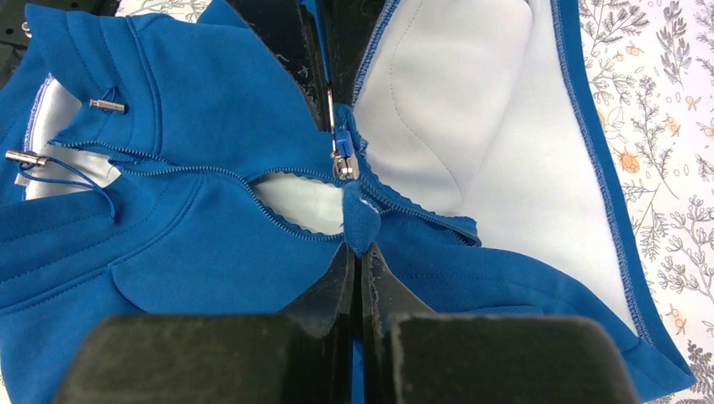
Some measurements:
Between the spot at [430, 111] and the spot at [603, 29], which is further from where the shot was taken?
the spot at [603, 29]
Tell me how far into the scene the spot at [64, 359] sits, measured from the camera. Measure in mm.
232mm
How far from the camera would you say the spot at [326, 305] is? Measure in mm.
83mm
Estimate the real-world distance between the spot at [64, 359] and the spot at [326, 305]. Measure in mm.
248mm
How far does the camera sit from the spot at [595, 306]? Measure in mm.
234mm
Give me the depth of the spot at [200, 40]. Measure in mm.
281mm
